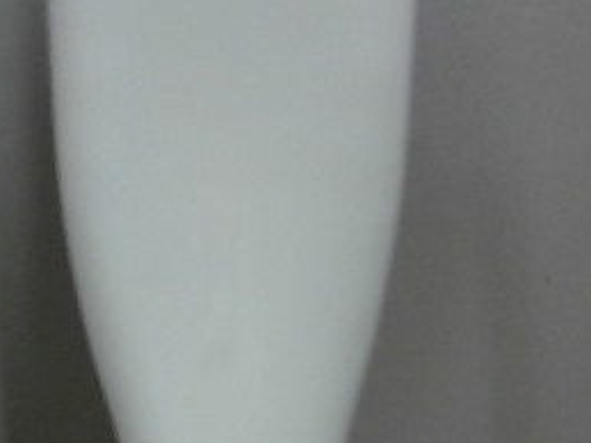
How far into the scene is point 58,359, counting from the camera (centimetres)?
Around 25.0 cm.
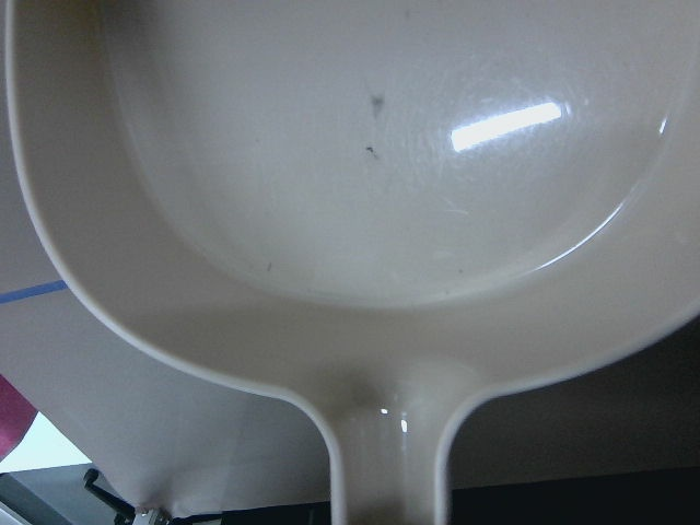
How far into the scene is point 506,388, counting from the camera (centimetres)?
Around 14.3 cm.
